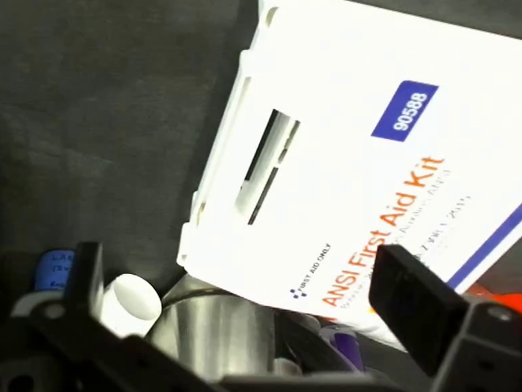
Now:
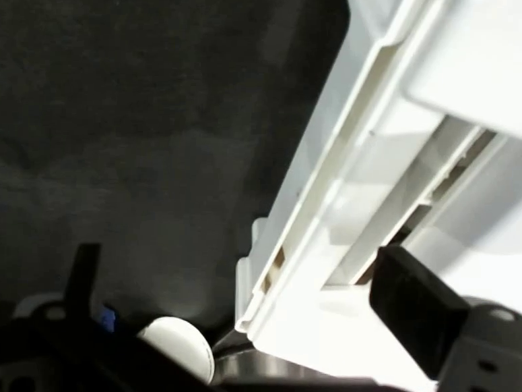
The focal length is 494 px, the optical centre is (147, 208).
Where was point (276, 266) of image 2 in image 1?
[202, 200]
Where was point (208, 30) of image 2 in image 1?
[176, 69]
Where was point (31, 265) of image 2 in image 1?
[47, 218]
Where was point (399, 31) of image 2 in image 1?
[247, 65]
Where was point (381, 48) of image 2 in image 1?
[246, 77]
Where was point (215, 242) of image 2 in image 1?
[170, 208]
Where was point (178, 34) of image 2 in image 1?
[161, 69]
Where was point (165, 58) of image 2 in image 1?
[153, 81]
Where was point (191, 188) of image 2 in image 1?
[159, 165]
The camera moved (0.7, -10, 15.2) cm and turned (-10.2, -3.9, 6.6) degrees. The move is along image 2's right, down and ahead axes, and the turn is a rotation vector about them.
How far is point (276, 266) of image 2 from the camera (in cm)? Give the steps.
Same point in image 1: (202, 200)
Lens distortion: small
With the camera's turn undone = (202, 200) rotated by (10.2, 3.9, -6.6) degrees = (231, 102)
Disparity in y = 102 - 266 = -164 px
Pixels from centre = 102 - 208 = -106 px
Depth = (focal length * move down - pixels from centre * move ahead) / disparity = (494 * (-10) - (-106) * 15.2) / (-164) = (-4940 - (-1611.2)) / (-164) = -3328.8 / (-164) = 20.3 cm
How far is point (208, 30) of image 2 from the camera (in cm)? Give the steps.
Same point in image 1: (176, 69)
Lens distortion: small
With the camera's turn undone = (176, 69) rotated by (10.2, 3.9, -6.6) degrees = (190, -38)
Disparity in y = -38 - 30 = -68 px
Pixels from centre = -38 - 208 = -246 px
Depth = (focal length * move down - pixels from centre * move ahead) / disparity = (494 * (-10) - (-246) * 15.2) / (-68) = (-4940 - (-3739.2)) / (-68) = -1200.8 / (-68) = 17.7 cm
